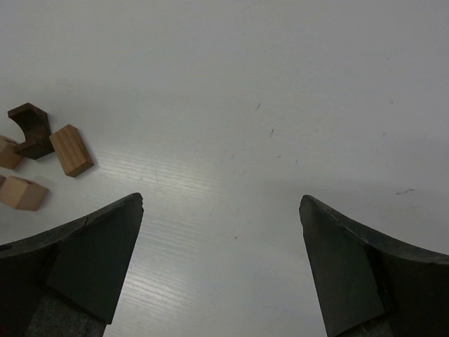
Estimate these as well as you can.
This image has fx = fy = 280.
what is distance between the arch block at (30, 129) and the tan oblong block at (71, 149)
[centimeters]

6.7 cm

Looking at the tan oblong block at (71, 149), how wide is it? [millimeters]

33 mm

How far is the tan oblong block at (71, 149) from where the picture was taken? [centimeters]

32.5 cm

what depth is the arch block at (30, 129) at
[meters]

0.340 m

